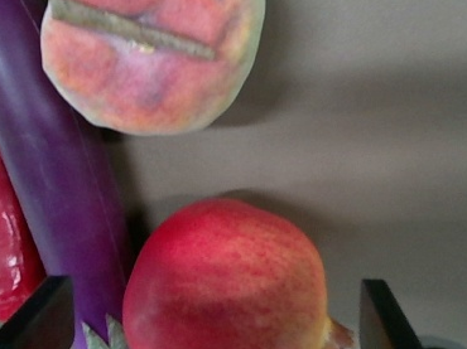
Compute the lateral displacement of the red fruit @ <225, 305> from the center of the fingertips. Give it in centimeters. right by 0.2
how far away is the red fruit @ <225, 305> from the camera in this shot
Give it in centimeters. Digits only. 15.5
